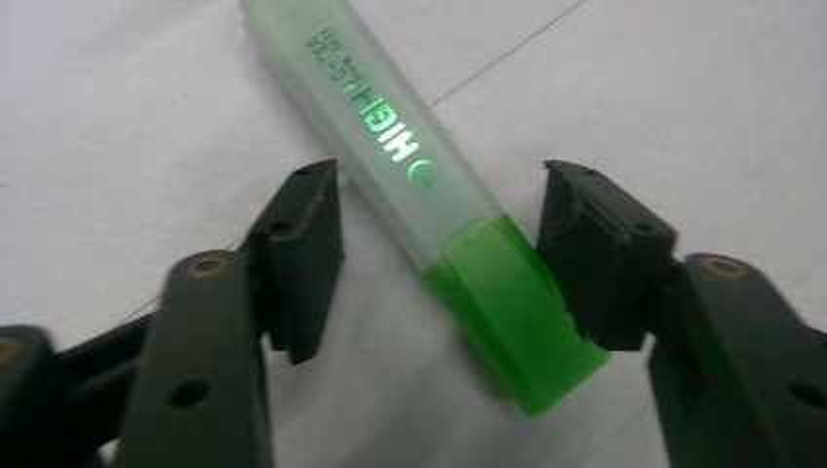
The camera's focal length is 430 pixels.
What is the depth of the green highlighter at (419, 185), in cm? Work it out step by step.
Real size ~ 2.3 cm
Opposite edges: (381, 214), (461, 155)
Size in the image = sqrt((461 - 381)**2 + (214 - 155)**2) = 99 px
Distance from the camera = focal length * real size / size in the image = 430 * 2.3 / 99 = 10.0 cm
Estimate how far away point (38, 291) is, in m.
0.10
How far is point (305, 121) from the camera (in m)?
0.11
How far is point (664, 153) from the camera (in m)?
0.11
